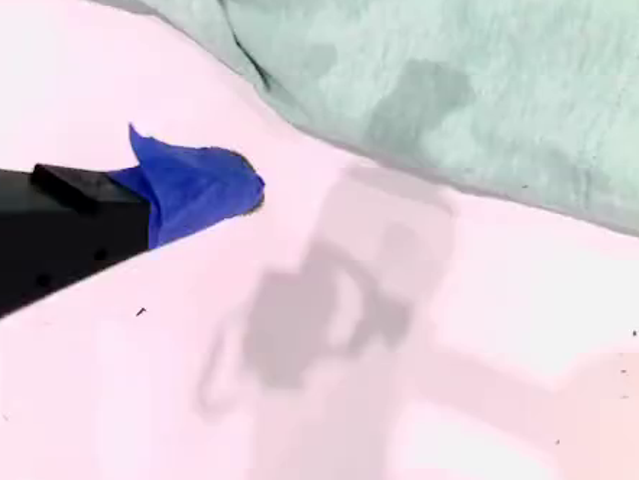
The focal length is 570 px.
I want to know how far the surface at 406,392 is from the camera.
~15.4cm.
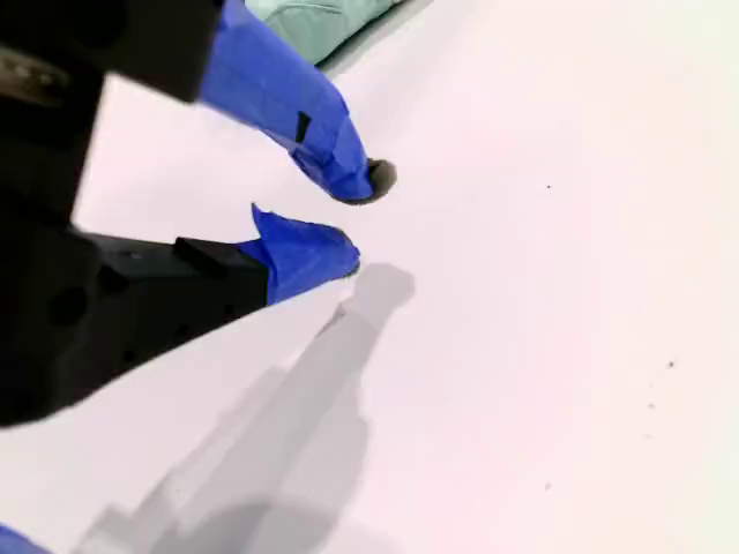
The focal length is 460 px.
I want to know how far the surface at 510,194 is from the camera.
~14.1cm.
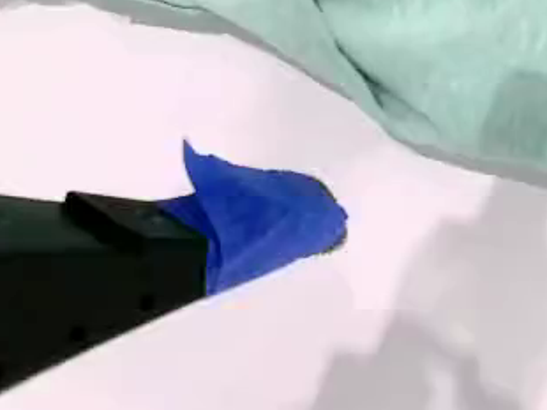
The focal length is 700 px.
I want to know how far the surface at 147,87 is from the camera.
~23.8cm.
